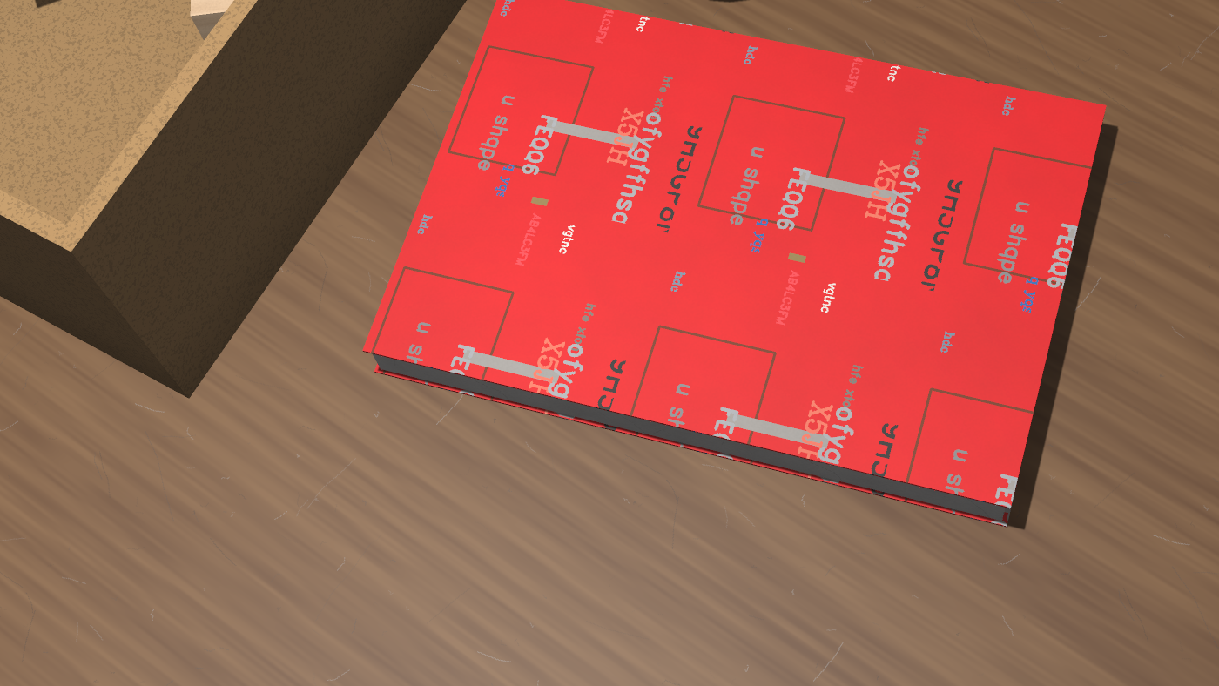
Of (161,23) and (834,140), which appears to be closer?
(834,140)

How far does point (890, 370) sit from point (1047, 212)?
83 mm

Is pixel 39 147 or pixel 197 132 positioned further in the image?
pixel 39 147

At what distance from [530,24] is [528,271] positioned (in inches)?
4.18

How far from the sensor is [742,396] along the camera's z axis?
675 mm

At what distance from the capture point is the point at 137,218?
639mm

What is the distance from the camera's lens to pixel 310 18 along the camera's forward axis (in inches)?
26.81

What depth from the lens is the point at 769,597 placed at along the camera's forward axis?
66.5 centimetres

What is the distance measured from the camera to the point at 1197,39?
0.736 metres

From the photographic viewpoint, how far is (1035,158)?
2.298 feet

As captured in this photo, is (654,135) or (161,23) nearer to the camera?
(654,135)

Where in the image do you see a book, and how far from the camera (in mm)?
(746, 251), 698 mm

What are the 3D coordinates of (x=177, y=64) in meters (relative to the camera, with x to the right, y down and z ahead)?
(-0.174, -0.112, 0.782)

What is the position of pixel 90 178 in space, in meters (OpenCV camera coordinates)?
(-0.204, -0.064, 0.764)

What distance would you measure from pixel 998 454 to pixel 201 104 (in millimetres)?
291

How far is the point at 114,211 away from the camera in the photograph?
2.051ft

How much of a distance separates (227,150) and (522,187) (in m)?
0.112

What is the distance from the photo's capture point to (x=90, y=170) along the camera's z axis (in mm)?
765
